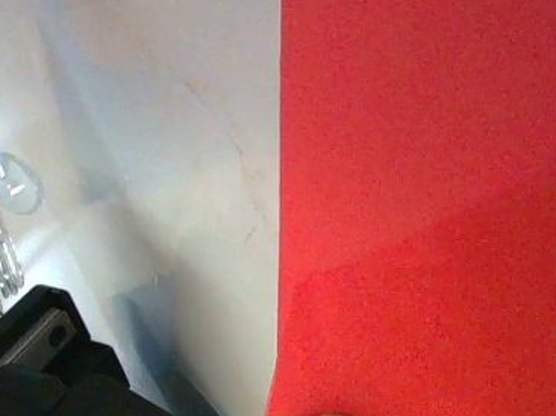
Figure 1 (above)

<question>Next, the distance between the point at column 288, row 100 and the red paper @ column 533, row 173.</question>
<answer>0.038 metres</answer>
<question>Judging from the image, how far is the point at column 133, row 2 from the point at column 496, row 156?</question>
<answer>0.085 metres</answer>
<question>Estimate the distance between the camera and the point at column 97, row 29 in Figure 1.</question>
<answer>0.139 metres</answer>
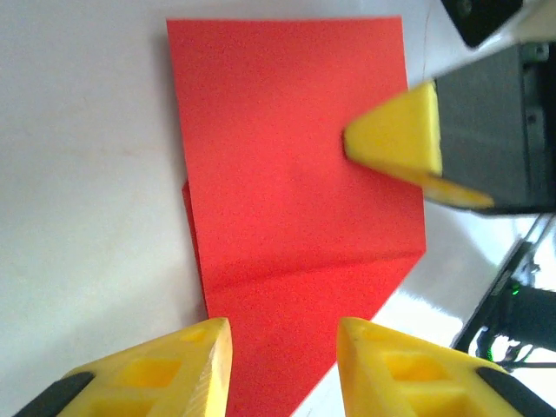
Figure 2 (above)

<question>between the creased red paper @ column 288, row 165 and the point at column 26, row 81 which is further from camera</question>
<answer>The creased red paper @ column 288, row 165</answer>
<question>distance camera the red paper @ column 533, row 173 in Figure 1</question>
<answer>0.053 metres</answer>
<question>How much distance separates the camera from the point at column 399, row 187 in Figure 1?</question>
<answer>0.069 metres</answer>
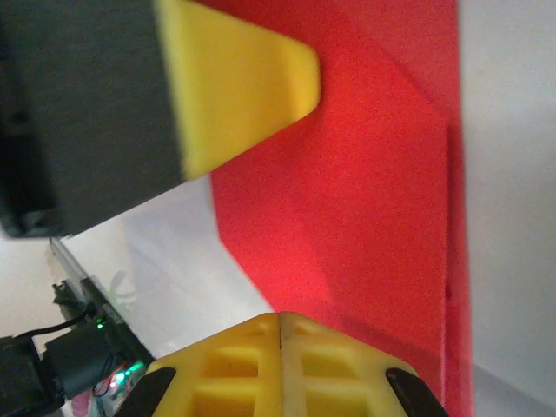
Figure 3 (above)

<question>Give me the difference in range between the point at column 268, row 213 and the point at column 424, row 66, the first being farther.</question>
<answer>0.052 metres</answer>
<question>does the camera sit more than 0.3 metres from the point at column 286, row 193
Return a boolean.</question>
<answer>False</answer>
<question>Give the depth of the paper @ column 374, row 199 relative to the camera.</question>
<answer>0.087 metres</answer>
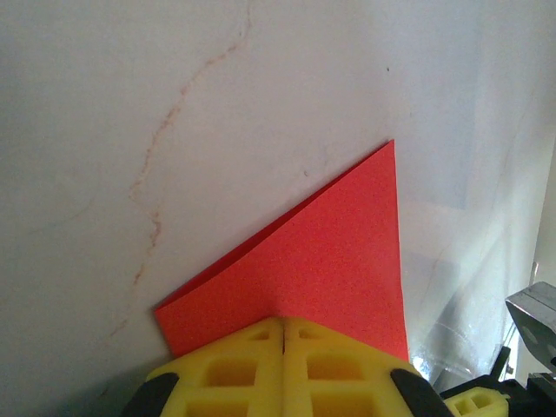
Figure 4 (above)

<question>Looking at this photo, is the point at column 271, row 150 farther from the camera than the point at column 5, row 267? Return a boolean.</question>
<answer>True</answer>
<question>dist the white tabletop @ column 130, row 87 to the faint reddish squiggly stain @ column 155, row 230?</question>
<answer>0.025 metres</answer>
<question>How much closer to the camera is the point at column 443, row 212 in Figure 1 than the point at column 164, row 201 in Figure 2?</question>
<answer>0.070 metres</answer>
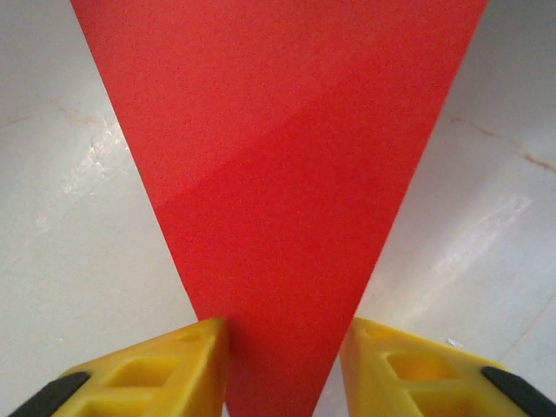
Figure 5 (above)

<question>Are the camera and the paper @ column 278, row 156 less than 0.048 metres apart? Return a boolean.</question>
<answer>False</answer>
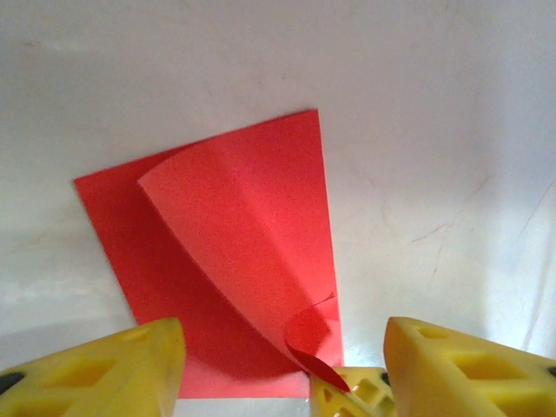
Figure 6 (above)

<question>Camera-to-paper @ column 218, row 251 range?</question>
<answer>0.143 metres</answer>
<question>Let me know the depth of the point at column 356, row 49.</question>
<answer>0.150 metres</answer>
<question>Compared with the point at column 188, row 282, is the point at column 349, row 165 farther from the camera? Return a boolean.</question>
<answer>True</answer>
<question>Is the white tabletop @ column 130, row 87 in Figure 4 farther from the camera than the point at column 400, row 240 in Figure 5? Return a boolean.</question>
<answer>False</answer>
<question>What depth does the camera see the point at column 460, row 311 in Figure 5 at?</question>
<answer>0.104 metres</answer>
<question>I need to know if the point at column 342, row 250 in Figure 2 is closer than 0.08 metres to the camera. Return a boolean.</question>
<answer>False</answer>
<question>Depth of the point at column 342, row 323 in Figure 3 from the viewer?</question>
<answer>0.110 metres</answer>
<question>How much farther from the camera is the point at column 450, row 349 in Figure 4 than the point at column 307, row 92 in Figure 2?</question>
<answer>0.104 metres</answer>
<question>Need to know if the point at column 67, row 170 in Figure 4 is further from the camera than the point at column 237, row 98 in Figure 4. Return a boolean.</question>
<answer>False</answer>
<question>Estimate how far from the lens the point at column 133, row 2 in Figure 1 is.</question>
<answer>0.117 metres</answer>
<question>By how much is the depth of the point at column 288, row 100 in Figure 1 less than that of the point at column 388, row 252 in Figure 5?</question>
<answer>0.023 metres</answer>
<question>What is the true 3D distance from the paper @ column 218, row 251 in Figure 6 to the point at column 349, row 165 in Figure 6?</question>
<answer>0.076 metres</answer>
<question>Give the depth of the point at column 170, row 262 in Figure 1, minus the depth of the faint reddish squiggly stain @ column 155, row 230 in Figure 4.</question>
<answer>0.081 metres</answer>
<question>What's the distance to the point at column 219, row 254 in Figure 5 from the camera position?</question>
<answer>0.101 metres</answer>
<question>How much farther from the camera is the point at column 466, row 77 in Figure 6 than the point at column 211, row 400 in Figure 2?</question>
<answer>0.124 metres</answer>
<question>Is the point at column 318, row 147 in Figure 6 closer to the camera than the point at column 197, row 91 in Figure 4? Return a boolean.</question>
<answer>False</answer>
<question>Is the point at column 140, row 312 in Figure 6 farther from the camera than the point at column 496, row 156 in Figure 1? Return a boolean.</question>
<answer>True</answer>
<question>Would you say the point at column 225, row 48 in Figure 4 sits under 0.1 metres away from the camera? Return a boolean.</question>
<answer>True</answer>
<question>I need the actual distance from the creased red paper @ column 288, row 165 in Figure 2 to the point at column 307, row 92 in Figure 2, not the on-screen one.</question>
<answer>0.031 metres</answer>
